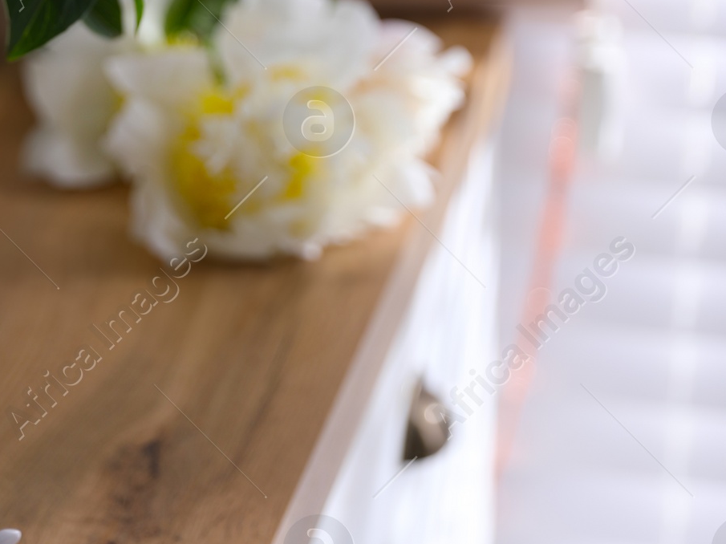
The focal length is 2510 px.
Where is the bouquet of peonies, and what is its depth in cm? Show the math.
Pixel: (247, 111)
Opposite edges: (31, 103), (447, 115)
Size in pixels = √((447 - 31)² + (115 - 103)²) = 416 px
True size ≈ 20.9 cm
Depth = focal length × true size / size in pixels = 2510 × 20.9 / 416 = 126.1 cm
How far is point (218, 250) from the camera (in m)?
1.241
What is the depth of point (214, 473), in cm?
104.2
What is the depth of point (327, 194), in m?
1.234
